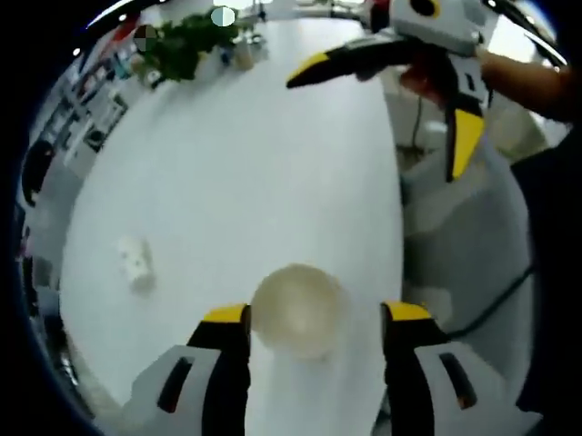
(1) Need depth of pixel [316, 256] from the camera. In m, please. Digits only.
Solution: 0.25
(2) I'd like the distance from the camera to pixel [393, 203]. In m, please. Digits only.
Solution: 0.28
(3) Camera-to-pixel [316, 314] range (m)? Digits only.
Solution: 0.13
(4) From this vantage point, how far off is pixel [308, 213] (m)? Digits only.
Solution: 0.28
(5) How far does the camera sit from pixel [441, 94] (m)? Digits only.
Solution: 0.13
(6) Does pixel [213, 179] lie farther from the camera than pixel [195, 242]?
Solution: Yes
